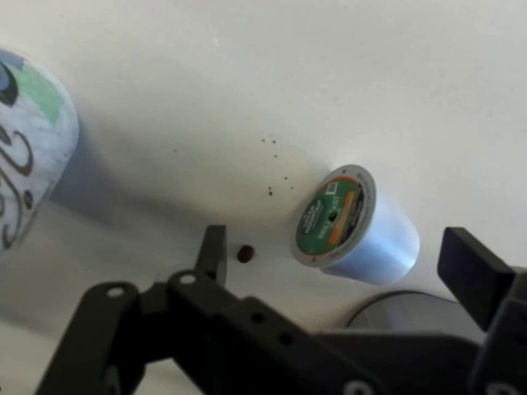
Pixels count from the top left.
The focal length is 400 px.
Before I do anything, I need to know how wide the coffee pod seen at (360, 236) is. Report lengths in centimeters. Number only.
5.5
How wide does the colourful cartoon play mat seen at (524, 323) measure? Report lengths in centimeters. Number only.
Not in this picture.
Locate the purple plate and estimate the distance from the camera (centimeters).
Not visible.
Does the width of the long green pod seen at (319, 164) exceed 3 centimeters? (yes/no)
Not in this picture.
